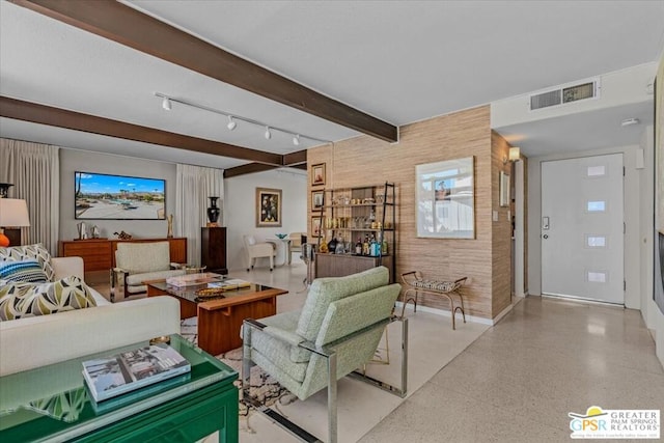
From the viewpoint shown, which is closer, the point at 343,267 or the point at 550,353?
the point at 550,353

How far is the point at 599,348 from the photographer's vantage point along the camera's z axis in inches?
119

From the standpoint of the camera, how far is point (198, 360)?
1.36 metres

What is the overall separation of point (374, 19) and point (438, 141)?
2.34 m

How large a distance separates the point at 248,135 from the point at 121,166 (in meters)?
3.05

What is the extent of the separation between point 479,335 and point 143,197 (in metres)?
6.47

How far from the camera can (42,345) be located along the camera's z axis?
4.50 feet

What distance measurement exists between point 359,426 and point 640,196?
4.66 metres

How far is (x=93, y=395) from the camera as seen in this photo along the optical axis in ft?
3.46

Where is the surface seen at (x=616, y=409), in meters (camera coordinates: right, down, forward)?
(1.80, 1.19, 2.06)

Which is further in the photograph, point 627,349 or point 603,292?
point 603,292

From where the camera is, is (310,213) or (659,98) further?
(310,213)

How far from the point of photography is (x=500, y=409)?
206cm

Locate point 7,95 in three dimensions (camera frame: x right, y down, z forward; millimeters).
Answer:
(-3509, -1359, 3521)

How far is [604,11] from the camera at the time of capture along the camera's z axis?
7.03 ft

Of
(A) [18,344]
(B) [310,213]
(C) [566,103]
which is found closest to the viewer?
(A) [18,344]

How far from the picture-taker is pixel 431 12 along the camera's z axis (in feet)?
7.02

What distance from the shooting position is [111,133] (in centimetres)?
434

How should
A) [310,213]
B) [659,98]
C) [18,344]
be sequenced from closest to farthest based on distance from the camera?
[18,344] < [659,98] < [310,213]

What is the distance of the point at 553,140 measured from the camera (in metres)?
4.23

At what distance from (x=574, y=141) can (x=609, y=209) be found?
3.77 feet

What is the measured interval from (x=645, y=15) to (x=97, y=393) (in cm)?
362

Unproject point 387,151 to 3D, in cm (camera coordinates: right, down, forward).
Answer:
(82, -102, 480)
